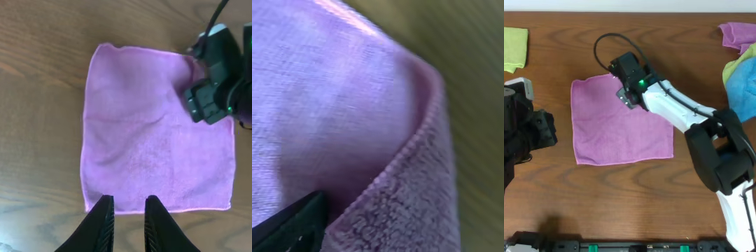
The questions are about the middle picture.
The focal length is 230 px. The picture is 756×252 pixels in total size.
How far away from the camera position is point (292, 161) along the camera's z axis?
0.100 meters

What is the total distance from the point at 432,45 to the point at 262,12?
0.075 metres

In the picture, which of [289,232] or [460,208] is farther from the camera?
[460,208]

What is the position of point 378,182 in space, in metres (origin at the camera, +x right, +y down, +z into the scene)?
(0.001, 0.025, 0.101)

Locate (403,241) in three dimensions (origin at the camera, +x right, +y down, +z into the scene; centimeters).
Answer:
(1.2, 5.5, 10.7)

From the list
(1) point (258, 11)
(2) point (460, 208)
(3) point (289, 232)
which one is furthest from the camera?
(2) point (460, 208)

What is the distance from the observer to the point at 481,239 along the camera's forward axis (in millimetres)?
128

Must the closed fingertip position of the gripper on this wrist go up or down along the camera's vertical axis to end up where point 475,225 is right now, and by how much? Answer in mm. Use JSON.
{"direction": "down", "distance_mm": 24}

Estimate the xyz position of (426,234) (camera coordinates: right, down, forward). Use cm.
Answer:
(2.4, 5.5, 11.2)

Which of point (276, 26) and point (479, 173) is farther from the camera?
point (479, 173)

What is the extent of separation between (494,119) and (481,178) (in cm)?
3.6

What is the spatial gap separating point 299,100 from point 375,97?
0.032 metres

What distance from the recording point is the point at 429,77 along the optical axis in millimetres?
110

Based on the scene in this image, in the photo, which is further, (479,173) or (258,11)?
(479,173)

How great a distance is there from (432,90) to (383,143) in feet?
0.117

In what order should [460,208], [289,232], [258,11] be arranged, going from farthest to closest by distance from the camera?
[460,208], [258,11], [289,232]

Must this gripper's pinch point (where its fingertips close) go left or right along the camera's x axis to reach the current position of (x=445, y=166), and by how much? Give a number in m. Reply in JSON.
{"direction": "right", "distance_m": 0.020}

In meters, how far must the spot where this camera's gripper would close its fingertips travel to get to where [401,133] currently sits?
0.035

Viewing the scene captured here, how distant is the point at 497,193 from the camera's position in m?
0.129

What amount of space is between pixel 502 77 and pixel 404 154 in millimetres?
78

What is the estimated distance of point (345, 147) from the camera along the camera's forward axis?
105 mm

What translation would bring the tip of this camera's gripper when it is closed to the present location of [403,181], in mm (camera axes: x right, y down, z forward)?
(-3, -9, 11)

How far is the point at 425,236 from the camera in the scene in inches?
4.39

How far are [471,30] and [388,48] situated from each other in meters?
0.052

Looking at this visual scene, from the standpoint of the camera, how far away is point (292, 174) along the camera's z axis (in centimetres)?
10.0

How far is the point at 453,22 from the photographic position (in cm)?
11.7

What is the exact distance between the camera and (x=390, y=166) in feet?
0.337
